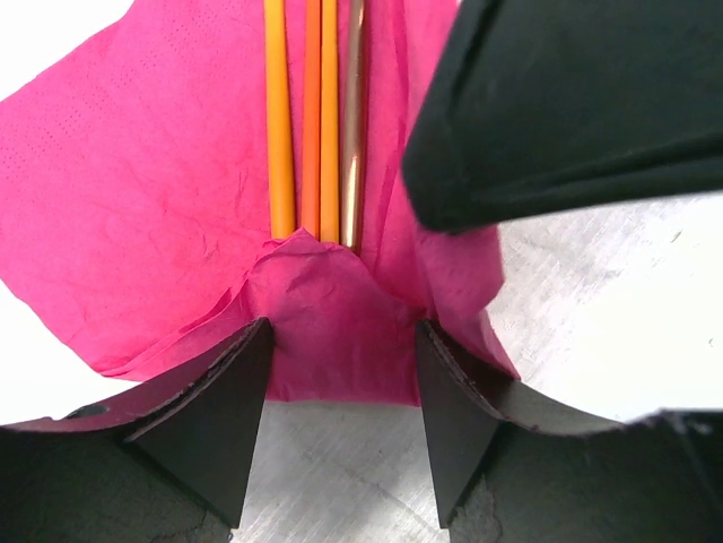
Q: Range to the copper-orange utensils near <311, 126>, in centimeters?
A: 15.2 centimeters.
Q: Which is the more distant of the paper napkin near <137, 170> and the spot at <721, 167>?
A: The paper napkin near <137, 170>.
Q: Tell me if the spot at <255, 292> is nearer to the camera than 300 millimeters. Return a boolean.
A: True
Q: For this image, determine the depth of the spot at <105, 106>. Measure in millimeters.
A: 152 millimeters.
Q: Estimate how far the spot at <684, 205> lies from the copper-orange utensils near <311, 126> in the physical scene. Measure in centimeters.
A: 14.2 centimeters.
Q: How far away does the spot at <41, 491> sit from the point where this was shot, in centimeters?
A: 4.8 centimeters.
